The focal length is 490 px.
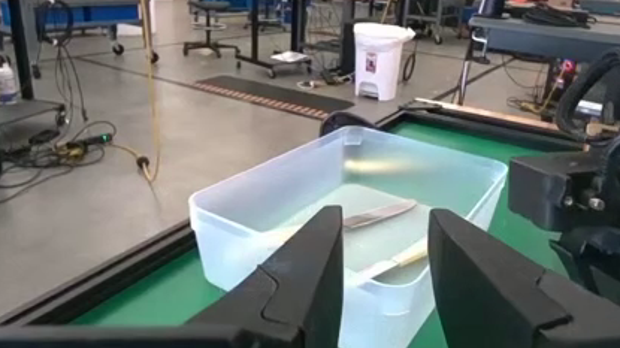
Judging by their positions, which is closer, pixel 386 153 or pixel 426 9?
pixel 386 153

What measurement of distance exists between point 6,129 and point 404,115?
3.005 m

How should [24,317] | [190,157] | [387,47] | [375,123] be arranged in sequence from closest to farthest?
[24,317] < [375,123] < [190,157] < [387,47]

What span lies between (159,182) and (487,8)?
188.9cm

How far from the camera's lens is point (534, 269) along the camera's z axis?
7.3 centimetres

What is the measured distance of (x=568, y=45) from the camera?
96.7 centimetres

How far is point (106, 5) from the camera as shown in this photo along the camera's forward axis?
4.684 meters

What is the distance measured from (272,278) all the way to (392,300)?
232 millimetres

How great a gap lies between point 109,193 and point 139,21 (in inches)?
129.54

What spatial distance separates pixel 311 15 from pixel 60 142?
349.9cm

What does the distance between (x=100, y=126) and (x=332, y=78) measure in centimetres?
219.4

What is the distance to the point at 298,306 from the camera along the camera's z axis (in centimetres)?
6.5

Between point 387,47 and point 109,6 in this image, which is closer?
point 387,47

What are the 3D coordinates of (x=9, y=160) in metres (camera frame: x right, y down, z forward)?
(-1.607, -0.077, 2.698)

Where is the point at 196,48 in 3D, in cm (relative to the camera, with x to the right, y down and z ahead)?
(-126.0, -140.9, 543.1)

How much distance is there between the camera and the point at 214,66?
16.134 ft

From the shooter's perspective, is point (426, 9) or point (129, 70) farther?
point (426, 9)

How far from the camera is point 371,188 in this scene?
552 mm

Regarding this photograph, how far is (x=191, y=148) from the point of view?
9.729 ft

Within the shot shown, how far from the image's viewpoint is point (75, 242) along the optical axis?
199.8 cm

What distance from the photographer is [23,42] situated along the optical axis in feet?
10.200

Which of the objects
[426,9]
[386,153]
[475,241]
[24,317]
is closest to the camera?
[475,241]

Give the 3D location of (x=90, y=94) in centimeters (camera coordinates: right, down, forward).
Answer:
(-170.0, -62.2, 384.4)
